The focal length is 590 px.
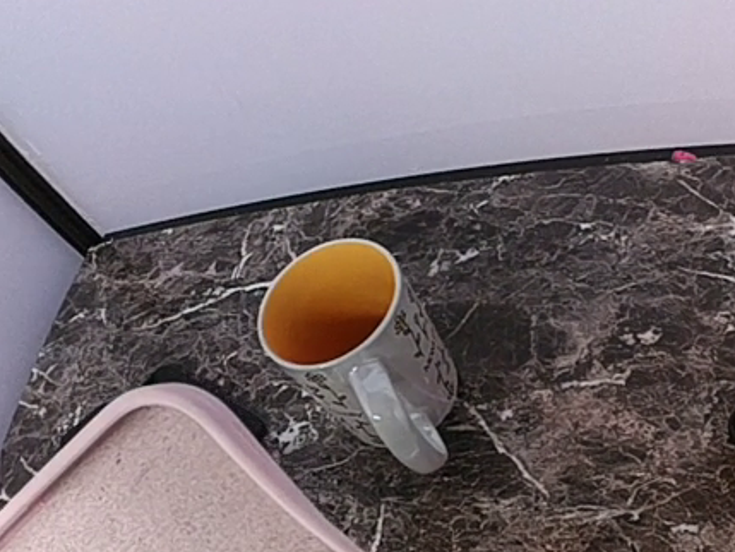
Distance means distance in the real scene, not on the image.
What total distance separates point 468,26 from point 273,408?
33.3 centimetres

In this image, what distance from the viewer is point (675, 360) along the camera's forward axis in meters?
0.339

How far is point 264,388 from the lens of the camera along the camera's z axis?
18.19 inches

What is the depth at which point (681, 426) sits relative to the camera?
1.026 feet

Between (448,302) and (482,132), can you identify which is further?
(482,132)

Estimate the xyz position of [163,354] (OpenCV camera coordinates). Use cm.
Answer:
(-19.6, 7.2, 53.7)

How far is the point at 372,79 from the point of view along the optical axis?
19.14 inches

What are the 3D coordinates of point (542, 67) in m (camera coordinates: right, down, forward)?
(0.137, -0.169, 0.438)

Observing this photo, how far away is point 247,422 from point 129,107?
0.352m

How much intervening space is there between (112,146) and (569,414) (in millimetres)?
550

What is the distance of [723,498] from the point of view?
27.6cm

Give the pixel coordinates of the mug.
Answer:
[350, 335]

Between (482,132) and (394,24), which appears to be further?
(482,132)

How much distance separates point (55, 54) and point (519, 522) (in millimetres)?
592

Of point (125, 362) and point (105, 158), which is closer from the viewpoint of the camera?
point (125, 362)

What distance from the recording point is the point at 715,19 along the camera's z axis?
35.9cm

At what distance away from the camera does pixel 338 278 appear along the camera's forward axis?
0.361m

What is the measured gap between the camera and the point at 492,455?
1.161 ft
